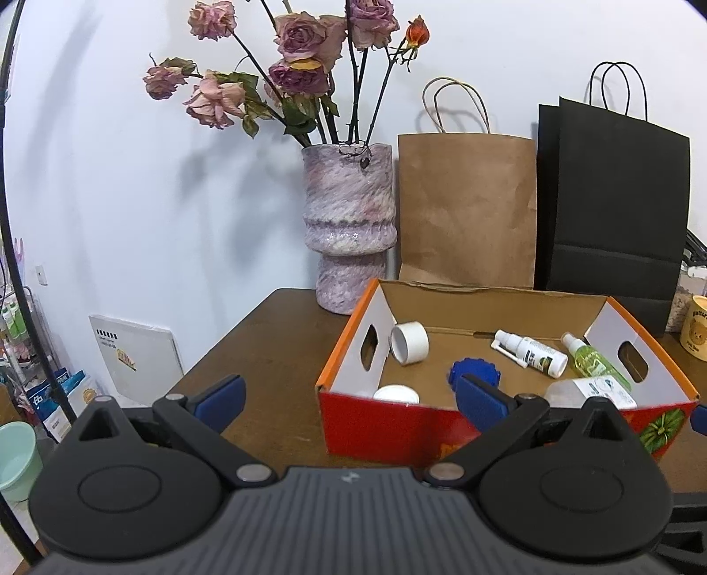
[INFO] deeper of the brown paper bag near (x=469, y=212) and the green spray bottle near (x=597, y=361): brown paper bag
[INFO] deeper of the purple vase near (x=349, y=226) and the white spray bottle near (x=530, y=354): purple vase
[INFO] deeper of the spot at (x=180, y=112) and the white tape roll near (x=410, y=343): spot at (x=180, y=112)
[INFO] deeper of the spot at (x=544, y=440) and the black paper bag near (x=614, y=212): black paper bag near (x=614, y=212)
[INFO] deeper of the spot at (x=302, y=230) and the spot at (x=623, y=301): spot at (x=302, y=230)
